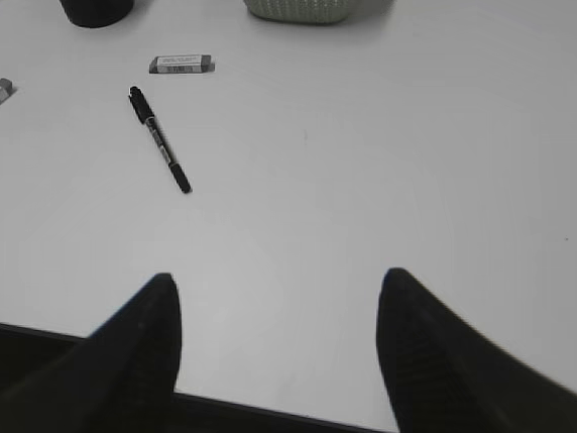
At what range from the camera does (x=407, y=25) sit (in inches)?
20.46

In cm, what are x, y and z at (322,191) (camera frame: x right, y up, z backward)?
(2.8, 2.1, -41.2)

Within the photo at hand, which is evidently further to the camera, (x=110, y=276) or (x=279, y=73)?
(x=279, y=73)

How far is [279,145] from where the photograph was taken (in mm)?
441

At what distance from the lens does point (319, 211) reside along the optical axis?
402 mm

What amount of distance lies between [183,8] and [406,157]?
1.041 ft

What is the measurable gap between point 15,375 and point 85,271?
2.891 ft

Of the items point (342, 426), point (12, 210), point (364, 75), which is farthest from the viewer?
point (364, 75)

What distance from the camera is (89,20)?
54.1cm

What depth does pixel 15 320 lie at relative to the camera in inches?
14.55

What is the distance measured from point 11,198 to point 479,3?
502 mm

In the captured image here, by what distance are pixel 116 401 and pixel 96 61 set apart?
51.2cm

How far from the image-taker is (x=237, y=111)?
1.536 ft

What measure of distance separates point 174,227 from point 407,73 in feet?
0.879

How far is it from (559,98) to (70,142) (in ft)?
1.475

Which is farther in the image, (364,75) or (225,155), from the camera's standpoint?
(364,75)

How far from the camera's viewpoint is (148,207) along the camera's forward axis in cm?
41.5

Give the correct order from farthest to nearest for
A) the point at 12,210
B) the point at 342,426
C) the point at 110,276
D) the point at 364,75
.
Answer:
the point at 364,75 → the point at 12,210 → the point at 110,276 → the point at 342,426

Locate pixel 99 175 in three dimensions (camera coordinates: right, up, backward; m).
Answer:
(-0.167, 0.037, -0.437)

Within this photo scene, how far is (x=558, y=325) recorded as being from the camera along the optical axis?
342mm

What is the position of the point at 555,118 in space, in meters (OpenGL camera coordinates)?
(0.235, 0.086, -0.439)

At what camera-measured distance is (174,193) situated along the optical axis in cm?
42.1

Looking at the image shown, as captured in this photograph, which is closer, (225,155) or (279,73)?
(225,155)
